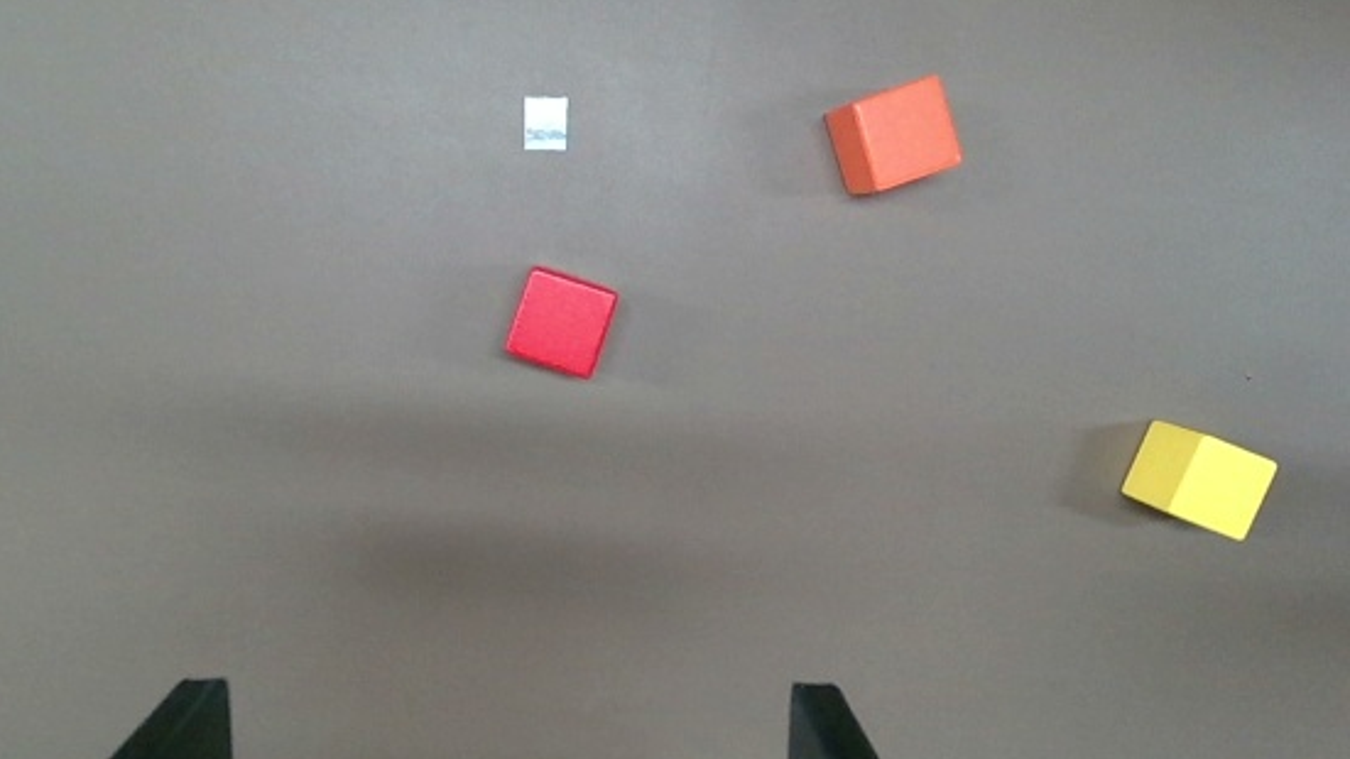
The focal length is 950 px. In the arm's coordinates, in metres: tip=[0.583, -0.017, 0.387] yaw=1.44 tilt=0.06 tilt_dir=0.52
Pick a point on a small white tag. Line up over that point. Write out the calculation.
Small white tag: at (547, 126)
Going straight down, the gripper lands at: (530, 361)
Gap right in the picture ≈ 0.014 m
Gap up in the picture ≈ 0.134 m
Picture right, in the arm's axes = (cos(yaw), sin(yaw)) = (cos(1.44), sin(1.44)) = (0.130, 0.991)
Picture up, in the arm's axes = (-sin(yaw), cos(yaw)) = (-0.991, 0.130)
Move = gap right × picture right + gap up × picture up = 0.014 × (0.130, 0.991) + 0.134 × (-0.991, 0.130) = (-0.131, 0.031) m
Target = tip + move = (0.583, -0.017) + (-0.131, 0.031) = (0.452, 0.014) m
Distance to move = √((-0.131)² + 0.031²) = 0.135 m
Lined up before moving (within 0.02 m)? 0.135 ≥ 0.02, so no
